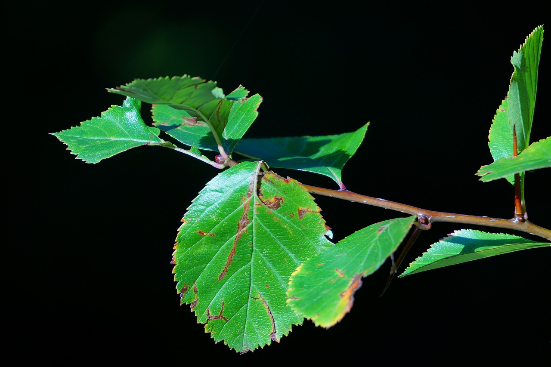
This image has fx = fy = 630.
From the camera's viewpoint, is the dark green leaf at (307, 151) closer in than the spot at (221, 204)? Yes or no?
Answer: no
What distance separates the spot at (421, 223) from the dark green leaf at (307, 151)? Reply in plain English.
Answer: distance from the spot at (421, 223) to the dark green leaf at (307, 151) is roughly 63 mm
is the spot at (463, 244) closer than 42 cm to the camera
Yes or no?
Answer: yes
